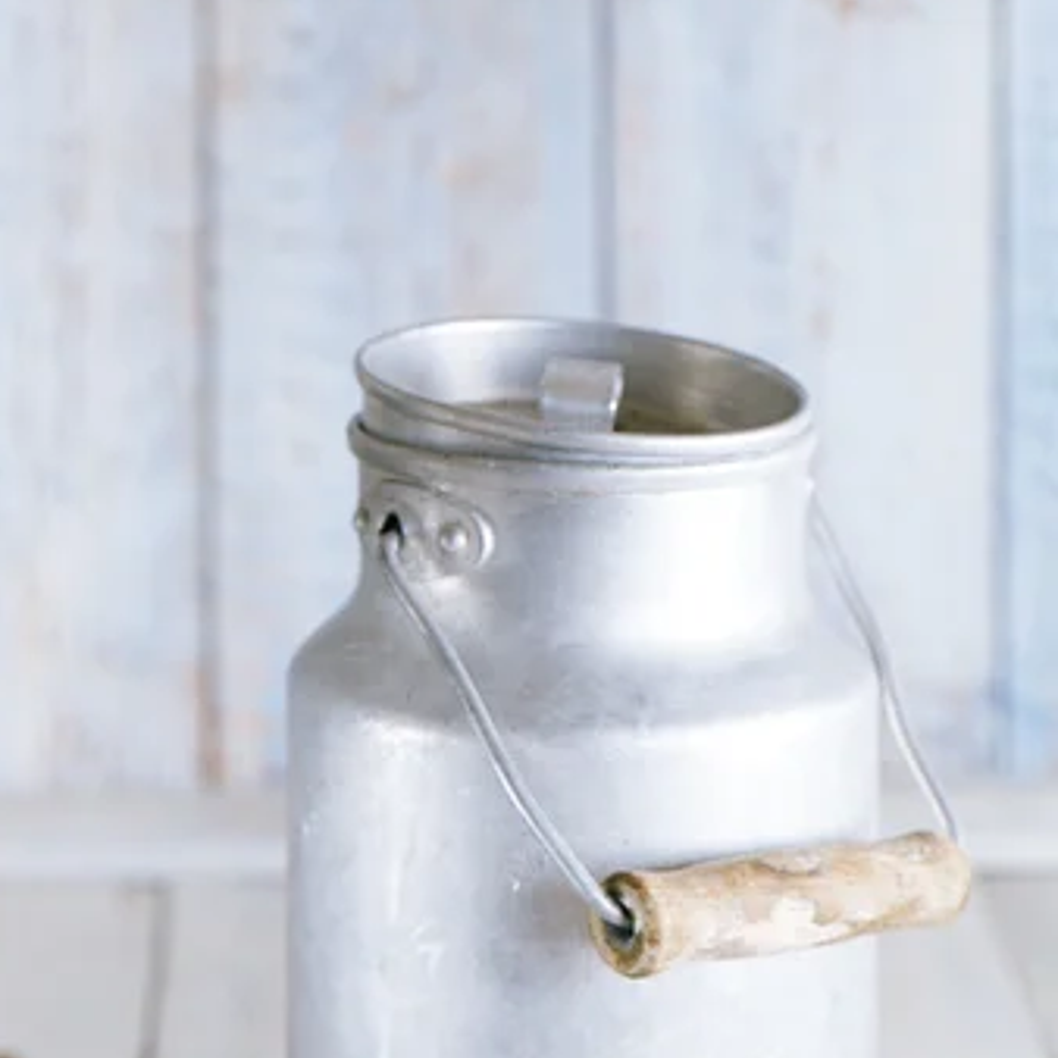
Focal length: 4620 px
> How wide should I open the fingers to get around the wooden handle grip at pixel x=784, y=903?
2.2 centimeters.
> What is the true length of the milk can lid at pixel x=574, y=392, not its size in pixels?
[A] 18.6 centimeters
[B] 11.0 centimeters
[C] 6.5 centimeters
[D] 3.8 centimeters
[B] 11.0 centimeters
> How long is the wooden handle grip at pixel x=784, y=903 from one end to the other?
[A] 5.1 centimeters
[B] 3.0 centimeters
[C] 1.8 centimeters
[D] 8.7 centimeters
[D] 8.7 centimeters
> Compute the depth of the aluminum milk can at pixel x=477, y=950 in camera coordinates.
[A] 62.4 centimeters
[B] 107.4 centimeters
[B] 107.4 centimeters
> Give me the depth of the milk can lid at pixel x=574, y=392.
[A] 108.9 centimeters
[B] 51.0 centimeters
[A] 108.9 centimeters
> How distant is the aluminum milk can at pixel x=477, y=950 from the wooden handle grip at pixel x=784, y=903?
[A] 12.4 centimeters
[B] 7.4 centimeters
[B] 7.4 centimeters
